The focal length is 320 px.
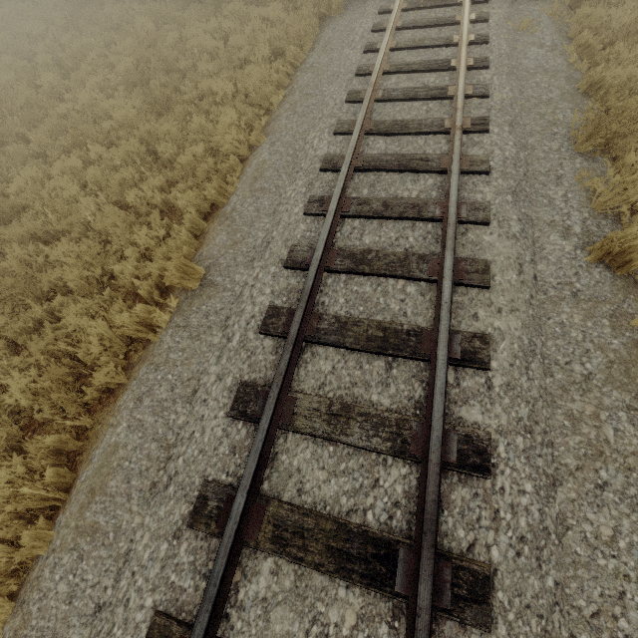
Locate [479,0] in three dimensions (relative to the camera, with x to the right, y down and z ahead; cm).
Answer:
(365, -722, 723)

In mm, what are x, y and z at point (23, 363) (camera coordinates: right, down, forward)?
(-4195, 630, 4527)

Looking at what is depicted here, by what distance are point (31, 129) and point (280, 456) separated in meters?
11.0

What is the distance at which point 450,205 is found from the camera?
159 inches

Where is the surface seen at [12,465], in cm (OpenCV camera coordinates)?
(-384, 183, 400)

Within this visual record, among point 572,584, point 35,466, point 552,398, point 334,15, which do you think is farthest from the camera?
point 334,15

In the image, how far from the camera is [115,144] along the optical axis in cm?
794

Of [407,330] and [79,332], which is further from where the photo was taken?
[79,332]

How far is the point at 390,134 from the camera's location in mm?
5301

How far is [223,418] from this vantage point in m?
3.36

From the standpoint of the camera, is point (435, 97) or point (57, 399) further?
point (435, 97)

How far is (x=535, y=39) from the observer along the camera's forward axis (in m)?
5.91

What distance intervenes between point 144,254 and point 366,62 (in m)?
6.04

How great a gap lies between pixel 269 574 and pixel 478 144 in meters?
6.00

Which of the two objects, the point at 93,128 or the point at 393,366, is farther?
the point at 93,128

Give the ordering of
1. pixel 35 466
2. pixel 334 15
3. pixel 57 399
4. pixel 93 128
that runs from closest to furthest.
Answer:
pixel 35 466, pixel 57 399, pixel 93 128, pixel 334 15

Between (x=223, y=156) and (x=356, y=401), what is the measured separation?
5.97 m

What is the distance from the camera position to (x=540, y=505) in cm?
263

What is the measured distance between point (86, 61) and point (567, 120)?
1386 cm

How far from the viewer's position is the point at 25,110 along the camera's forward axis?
909 centimetres

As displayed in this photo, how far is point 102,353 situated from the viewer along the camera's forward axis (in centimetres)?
461

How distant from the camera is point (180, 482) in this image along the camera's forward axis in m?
3.12

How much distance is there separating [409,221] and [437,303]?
1379mm
